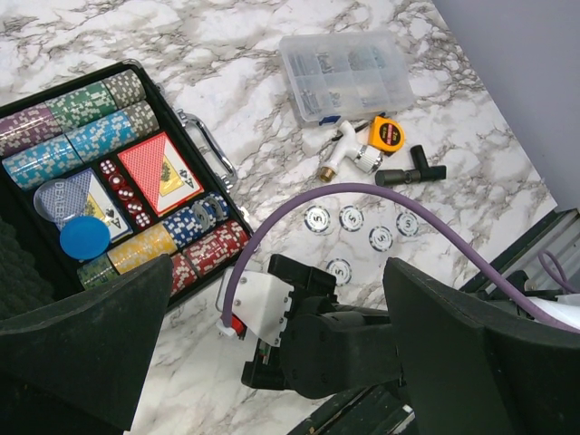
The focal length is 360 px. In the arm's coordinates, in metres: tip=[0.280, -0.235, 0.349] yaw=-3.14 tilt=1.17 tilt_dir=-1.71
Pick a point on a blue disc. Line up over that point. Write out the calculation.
Blue disc: at (85, 236)
Where the gripper would land: (224, 293)
Offset right in the image ≈ -0.140 m
Offset up in the image ≈ 0.068 m
Image right, in the arm's axes = (cos(yaw), sin(yaw)) = (cos(-3.14), sin(-3.14)) = (-1.000, -0.002)
Image up, in the arm's axes = (-sin(yaw), cos(yaw)) = (0.002, -1.000)
Move = offset right · image right + offset up · image up = -0.140 · (-1.000, -0.002) + 0.068 · (0.002, -1.000) = (0.140, -0.068) m
New position = tip + move = (0.280, -0.235) + (0.140, -0.068) = (0.420, -0.303) m
Length of the move = √(0.140² + (-0.068)²) = 0.156 m
Lined up to begin with (within 0.02 m)? 0.156 ≥ 0.02, so no
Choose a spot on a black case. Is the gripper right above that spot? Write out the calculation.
Black case: at (37, 235)
Where the gripper would land: (224, 293)
Offset right in the image ≈ -0.184 m
Offset up in the image ≈ 0.064 m
Image right, in the arm's axes = (cos(yaw), sin(yaw)) = (cos(-3.14), sin(-3.14)) = (-1.000, -0.002)
Image up, in the arm's axes = (-sin(yaw), cos(yaw)) = (0.002, -1.000)
Move = offset right · image right + offset up · image up = -0.184 · (-1.000, -0.002) + 0.064 · (0.002, -1.000) = (0.184, -0.064) m
New position = tip + move = (0.280, -0.235) + (0.184, -0.064) = (0.464, -0.299) m
Length of the move = √(0.184² + (-0.064)²) = 0.195 m
Lined up (within 0.02 m)? 0.195 ≥ 0.02, so no
